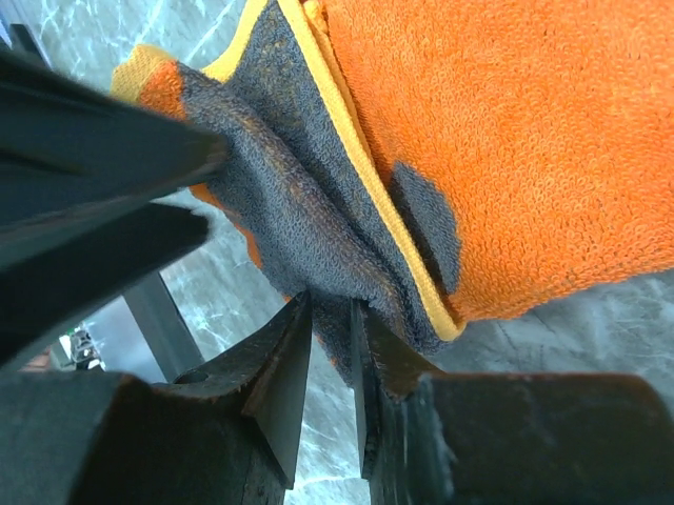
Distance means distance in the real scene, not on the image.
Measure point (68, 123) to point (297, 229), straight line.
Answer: 6.6 cm
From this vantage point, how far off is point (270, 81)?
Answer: 13.5 cm
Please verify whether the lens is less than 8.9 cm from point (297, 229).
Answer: nope
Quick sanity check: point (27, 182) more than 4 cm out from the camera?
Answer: yep
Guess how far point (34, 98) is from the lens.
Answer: 10.3 cm
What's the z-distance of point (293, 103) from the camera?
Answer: 13.2 cm
